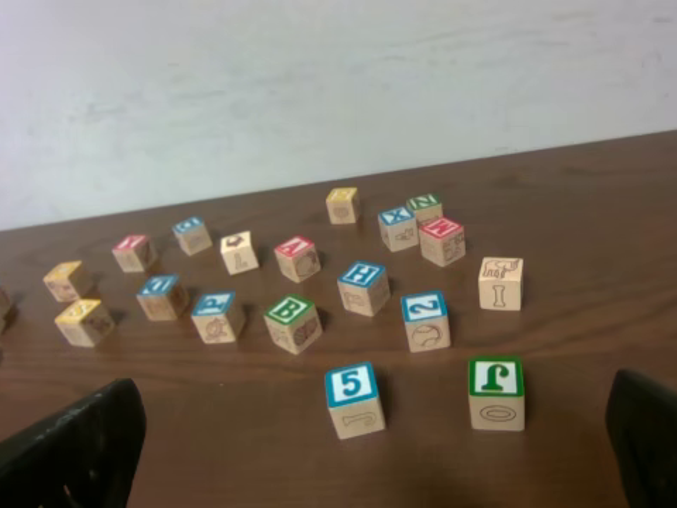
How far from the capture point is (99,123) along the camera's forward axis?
61.3 cm

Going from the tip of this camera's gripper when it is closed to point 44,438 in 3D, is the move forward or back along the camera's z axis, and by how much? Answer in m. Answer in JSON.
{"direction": "back", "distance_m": 0.022}

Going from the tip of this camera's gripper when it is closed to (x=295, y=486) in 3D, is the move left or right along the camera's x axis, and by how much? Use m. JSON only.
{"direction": "left", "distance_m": 0.030}

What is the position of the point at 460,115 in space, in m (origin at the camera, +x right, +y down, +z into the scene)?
(0.150, -0.171, 0.552)

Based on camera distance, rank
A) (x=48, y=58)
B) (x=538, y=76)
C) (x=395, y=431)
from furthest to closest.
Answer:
(x=48, y=58)
(x=538, y=76)
(x=395, y=431)

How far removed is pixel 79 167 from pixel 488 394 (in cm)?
62.9

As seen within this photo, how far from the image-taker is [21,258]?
62.9 centimetres

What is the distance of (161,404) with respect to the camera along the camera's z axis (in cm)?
34.5

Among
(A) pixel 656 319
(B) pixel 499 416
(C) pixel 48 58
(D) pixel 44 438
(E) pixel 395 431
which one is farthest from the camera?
(C) pixel 48 58

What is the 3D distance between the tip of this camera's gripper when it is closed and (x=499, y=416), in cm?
19.2

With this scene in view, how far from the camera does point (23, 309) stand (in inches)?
20.26

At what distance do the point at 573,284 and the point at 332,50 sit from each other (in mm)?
370

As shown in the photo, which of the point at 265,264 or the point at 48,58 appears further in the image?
the point at 48,58

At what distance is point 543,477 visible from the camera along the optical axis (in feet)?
0.764

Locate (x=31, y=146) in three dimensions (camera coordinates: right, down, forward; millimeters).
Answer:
(-415, -147, 642)

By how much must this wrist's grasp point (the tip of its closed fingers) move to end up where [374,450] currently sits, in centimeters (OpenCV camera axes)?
(1.6, 8.2, 17.6)

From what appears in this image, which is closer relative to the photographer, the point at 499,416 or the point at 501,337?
the point at 499,416

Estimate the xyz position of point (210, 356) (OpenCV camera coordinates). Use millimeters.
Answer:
(-102, 82, 377)

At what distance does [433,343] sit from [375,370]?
0.149ft

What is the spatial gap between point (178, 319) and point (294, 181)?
267 mm

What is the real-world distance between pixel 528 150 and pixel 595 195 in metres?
0.139

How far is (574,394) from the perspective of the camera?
0.269 meters

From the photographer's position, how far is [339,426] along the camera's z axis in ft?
0.904

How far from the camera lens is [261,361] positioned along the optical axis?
1.174ft

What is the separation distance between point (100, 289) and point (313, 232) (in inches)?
9.39

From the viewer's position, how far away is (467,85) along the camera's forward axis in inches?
20.98

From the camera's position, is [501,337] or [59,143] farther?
[59,143]
